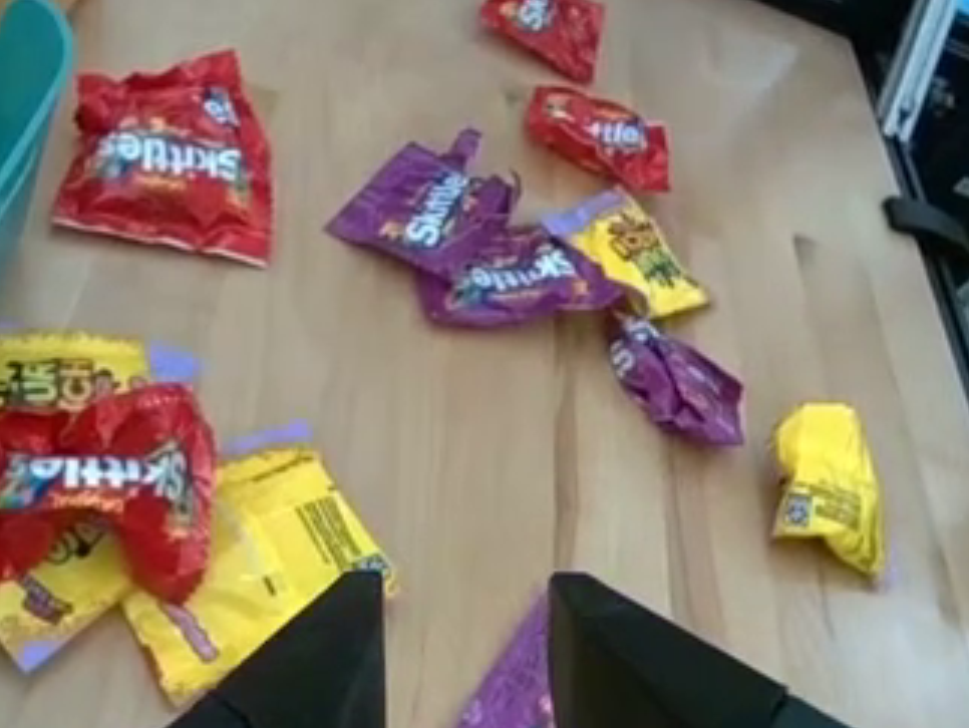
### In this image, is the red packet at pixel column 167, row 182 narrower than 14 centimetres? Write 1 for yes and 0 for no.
1

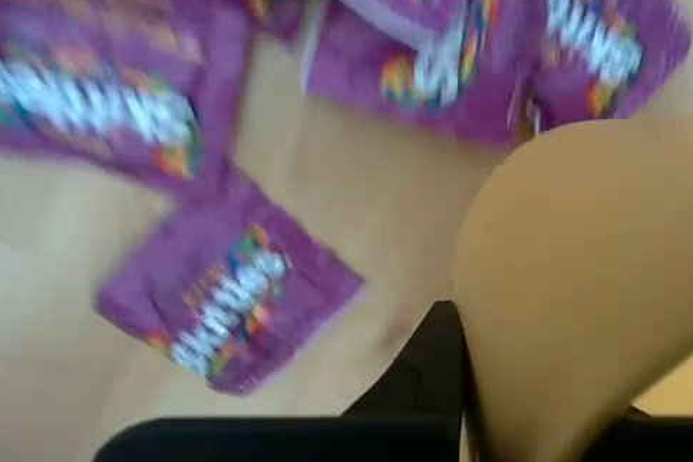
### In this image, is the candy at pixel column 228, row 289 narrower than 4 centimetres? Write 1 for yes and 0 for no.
0

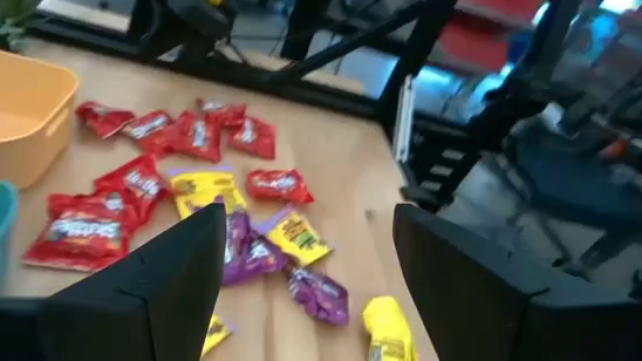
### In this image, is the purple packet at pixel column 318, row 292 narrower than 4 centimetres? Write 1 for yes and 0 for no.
0

